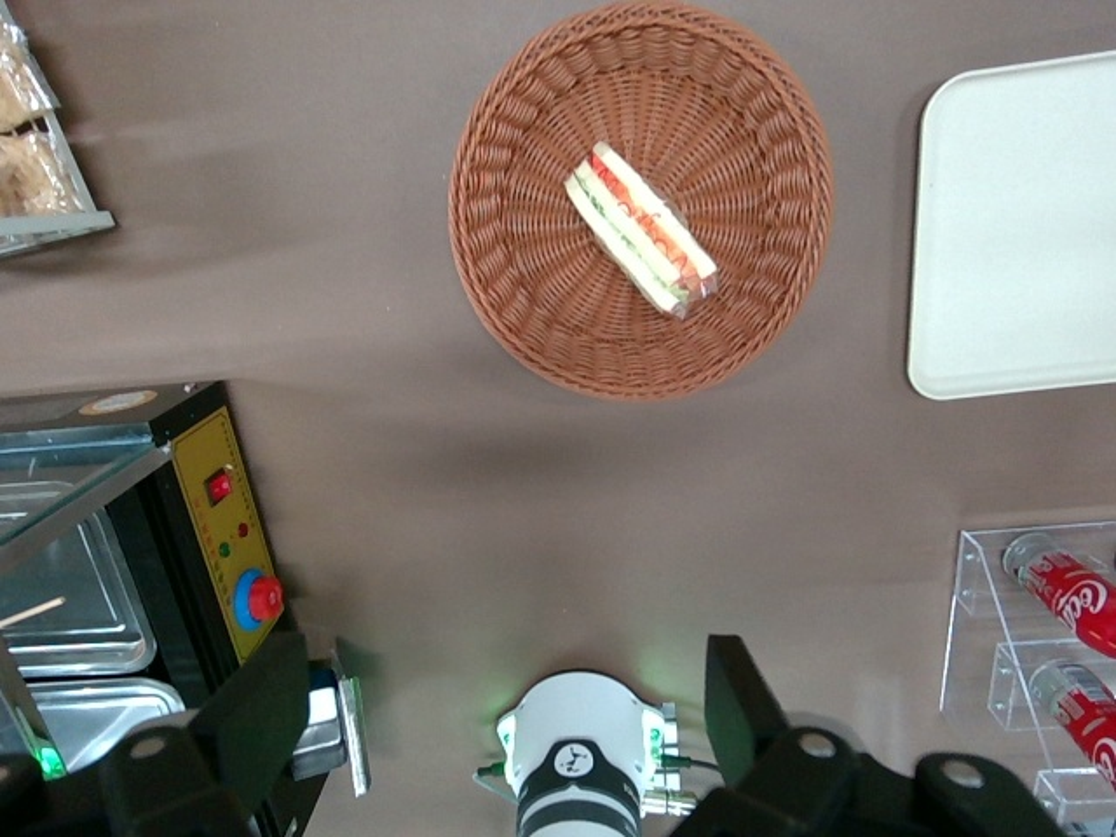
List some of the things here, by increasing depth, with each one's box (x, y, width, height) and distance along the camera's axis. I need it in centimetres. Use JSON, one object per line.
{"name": "packaged bread", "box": [565, 143, 152, 176], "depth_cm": 49.3}
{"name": "gray metal shelf", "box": [0, 0, 115, 258], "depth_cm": 52.4}
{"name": "brown wicker basket", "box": [450, 2, 382, 397], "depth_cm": 52.5}
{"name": "white tray", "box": [908, 52, 208, 347], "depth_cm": 56.4}
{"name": "red soda bottle", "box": [1003, 534, 113, 123], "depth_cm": 59.3}
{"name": "red soda bottle", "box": [1029, 659, 87, 131], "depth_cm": 62.9}
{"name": "clear acrylic rack", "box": [940, 521, 176, 316], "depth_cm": 70.4}

